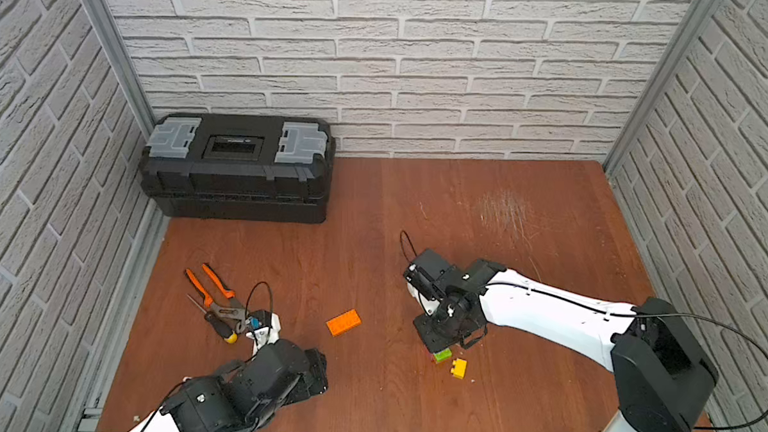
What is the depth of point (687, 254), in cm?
97.3
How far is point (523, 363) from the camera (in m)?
0.905
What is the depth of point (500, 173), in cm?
122.3
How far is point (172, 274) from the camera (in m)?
1.023
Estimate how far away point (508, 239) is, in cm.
108.6
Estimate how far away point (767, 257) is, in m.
0.778
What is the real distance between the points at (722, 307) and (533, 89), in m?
0.589
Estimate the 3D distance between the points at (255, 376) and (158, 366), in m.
0.418
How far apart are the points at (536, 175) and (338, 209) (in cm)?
53.0
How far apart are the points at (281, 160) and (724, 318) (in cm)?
91.7
